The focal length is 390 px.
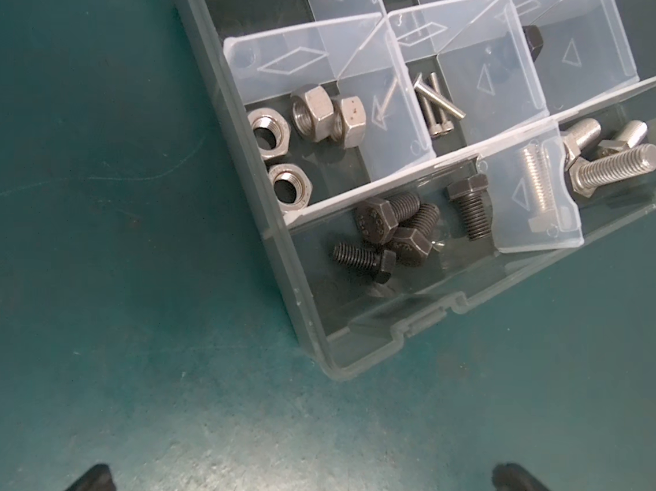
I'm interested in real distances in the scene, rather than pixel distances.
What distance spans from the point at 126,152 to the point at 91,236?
4.1 cm

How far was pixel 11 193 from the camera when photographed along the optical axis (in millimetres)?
162

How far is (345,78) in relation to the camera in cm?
20.8

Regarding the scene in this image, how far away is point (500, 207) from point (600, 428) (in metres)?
0.157

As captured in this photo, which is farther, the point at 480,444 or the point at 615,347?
the point at 615,347

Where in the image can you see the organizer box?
(360, 345)

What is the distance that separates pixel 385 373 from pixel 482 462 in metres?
0.081

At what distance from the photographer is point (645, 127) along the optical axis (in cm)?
27.9

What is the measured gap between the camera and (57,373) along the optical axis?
159mm

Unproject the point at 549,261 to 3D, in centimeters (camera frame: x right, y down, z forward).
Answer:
(11.1, 0.8, 20.4)

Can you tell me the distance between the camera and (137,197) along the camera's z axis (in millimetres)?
181

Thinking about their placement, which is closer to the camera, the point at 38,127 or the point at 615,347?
the point at 38,127

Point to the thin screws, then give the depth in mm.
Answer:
(449, 107), 240 mm

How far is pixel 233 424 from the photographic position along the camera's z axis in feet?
0.595

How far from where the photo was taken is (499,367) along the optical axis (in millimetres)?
240

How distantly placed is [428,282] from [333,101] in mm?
107

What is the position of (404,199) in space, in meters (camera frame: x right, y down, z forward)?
(0.041, -0.023, 0.216)

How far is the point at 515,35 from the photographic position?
0.676ft

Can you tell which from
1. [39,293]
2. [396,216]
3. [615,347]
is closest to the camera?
[39,293]
